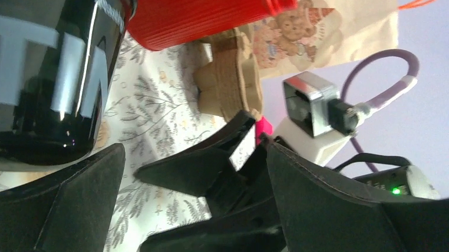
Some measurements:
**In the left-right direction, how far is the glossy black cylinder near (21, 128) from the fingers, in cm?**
Left: 6.6 centimetres.

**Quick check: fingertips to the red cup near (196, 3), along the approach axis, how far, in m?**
0.131 metres.

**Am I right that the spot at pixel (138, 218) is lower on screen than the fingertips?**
Yes.

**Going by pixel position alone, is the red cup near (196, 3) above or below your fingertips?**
Above.

